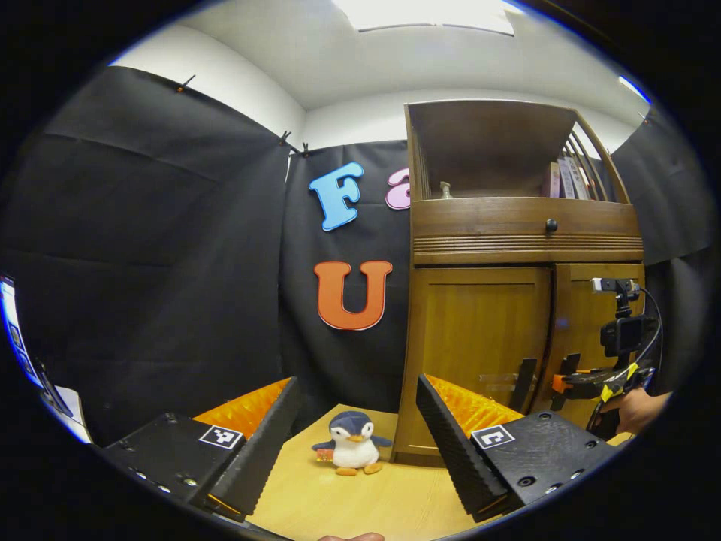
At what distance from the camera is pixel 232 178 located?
26.40 inches

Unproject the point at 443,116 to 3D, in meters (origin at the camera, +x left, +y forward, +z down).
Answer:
(-0.248, 0.556, -0.531)

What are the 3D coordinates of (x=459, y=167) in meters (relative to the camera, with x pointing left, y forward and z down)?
(-0.370, 0.777, -0.442)

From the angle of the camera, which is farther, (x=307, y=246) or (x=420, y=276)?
(x=307, y=246)

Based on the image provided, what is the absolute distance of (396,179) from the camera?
2.960 feet

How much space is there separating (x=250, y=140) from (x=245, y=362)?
908 mm

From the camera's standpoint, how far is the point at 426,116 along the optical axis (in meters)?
0.57

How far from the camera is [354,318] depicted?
867 millimetres

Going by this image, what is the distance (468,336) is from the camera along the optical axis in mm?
370

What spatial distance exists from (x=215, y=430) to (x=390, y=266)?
815 millimetres

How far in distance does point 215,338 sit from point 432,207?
2.216 ft

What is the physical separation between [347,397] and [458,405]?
3.016 feet

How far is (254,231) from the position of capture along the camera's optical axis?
2.487ft

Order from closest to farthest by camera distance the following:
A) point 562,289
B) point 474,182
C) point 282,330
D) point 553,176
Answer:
point 562,289, point 553,176, point 474,182, point 282,330

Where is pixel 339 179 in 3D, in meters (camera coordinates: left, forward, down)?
(0.090, 0.965, -0.442)

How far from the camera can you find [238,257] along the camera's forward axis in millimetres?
688

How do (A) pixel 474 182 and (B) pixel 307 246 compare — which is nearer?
(A) pixel 474 182

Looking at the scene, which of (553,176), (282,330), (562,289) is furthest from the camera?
(282,330)

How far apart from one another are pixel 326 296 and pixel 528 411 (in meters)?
0.77

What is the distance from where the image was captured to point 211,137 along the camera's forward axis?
56.8 centimetres

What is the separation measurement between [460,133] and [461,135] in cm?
1.2

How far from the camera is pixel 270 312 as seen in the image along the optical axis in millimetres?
788

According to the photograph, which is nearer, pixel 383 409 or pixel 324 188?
pixel 383 409
